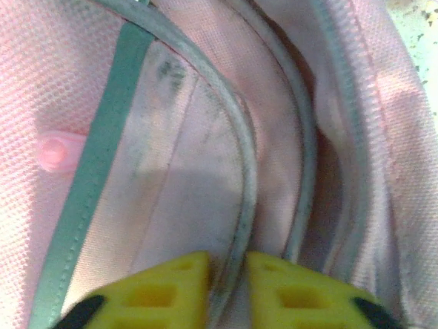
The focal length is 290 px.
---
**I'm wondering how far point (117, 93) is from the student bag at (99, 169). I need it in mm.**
24 mm

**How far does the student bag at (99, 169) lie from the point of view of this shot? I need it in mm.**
90 mm

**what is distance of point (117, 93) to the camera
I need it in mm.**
86 mm

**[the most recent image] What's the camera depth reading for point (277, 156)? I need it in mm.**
93 mm

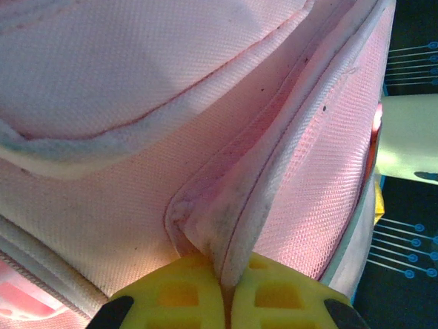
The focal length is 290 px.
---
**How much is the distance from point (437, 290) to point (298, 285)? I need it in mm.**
738 mm

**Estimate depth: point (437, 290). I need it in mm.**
605 mm

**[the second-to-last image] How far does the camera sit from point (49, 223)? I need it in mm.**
91 mm

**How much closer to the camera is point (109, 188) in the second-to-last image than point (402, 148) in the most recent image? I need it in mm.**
358 mm

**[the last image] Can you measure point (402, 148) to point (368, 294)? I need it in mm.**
402 mm

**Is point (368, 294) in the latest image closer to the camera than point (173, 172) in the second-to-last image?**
no

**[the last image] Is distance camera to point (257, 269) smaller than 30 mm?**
no

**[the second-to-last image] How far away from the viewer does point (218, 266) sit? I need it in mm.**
91 mm

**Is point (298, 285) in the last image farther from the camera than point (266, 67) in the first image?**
no

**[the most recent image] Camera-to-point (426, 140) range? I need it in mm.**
430 mm

